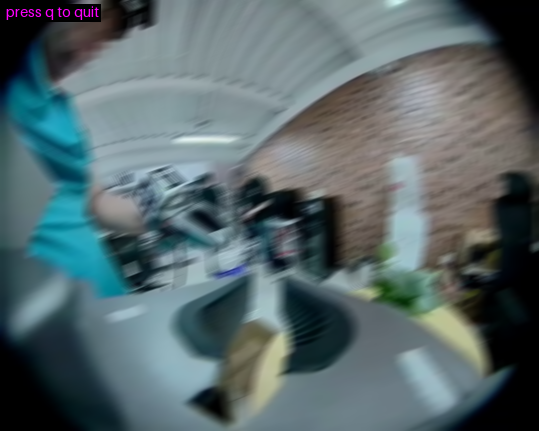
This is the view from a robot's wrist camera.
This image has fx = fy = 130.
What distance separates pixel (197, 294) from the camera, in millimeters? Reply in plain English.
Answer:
68 mm from the camera.
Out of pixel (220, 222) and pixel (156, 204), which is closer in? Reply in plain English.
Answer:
Pixel (156, 204).
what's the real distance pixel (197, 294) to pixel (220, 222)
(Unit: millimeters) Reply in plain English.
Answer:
It comes to 203 mm.
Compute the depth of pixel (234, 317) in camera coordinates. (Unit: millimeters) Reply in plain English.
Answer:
Roughly 84 mm.
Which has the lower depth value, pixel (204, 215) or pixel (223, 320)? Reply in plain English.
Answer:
Looks like pixel (223, 320).
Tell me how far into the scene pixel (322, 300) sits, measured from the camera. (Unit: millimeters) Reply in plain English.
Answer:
Looks like 60 mm.
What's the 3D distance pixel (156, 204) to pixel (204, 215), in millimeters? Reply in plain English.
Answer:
approx 99 mm
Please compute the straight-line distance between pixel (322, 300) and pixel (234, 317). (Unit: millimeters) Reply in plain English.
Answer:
It comes to 72 mm.
